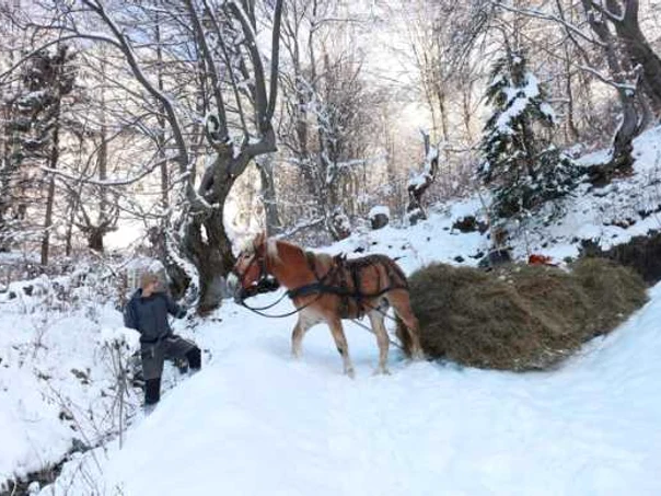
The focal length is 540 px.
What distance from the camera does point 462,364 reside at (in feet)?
20.3

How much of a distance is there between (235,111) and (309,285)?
924cm

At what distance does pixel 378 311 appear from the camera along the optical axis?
658 centimetres

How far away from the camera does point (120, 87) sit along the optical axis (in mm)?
11538

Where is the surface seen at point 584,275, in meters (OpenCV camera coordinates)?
(3.18, 0.34, 6.86)

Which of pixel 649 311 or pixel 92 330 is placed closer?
pixel 649 311

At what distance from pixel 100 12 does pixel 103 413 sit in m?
7.02

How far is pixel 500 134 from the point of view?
1169 centimetres

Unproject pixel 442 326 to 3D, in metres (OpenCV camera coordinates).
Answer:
(1.31, 0.92, 6.40)

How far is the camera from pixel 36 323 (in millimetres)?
9062

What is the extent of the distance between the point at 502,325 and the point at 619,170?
7992 mm

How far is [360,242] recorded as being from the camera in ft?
48.1

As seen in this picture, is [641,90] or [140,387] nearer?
[140,387]

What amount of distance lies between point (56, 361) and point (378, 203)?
799 inches

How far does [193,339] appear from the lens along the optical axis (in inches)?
401

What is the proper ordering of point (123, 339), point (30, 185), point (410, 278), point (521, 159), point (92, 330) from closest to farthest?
1. point (123, 339)
2. point (410, 278)
3. point (92, 330)
4. point (521, 159)
5. point (30, 185)

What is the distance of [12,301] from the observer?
1007cm

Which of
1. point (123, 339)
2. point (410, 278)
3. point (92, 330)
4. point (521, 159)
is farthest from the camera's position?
point (521, 159)

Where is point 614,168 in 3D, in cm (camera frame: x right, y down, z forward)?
(630, -177, 1218)

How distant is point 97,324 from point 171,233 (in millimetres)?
2364

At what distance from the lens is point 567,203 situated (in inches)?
466

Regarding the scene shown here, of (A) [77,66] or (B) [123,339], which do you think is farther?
(A) [77,66]

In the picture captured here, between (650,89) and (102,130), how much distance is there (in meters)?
13.5
